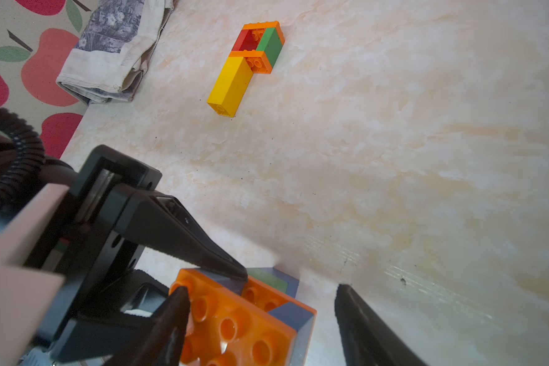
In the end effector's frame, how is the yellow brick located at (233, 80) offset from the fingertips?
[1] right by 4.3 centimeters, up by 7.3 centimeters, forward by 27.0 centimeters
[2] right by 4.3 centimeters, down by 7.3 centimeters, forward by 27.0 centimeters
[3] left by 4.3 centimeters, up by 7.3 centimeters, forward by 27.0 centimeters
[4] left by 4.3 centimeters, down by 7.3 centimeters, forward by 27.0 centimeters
3
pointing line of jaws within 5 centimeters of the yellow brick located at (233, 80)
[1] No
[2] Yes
1
